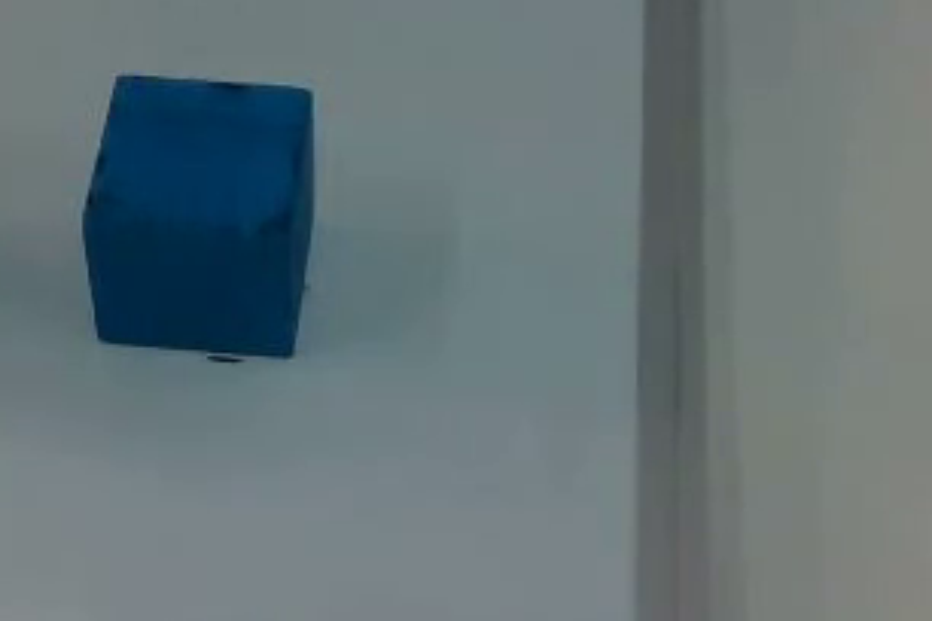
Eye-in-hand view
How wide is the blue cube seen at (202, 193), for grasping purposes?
approx. 0.052m
